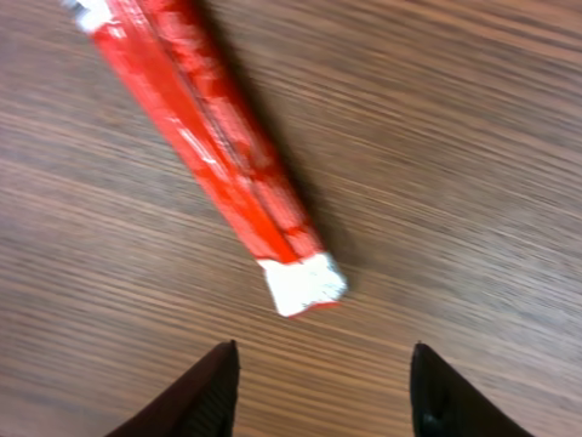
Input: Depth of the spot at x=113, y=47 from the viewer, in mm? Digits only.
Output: 102
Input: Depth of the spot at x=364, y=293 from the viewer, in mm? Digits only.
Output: 150
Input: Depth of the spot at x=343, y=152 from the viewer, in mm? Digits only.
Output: 119
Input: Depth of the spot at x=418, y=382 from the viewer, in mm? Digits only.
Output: 82
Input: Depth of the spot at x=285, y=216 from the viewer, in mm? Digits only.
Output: 122
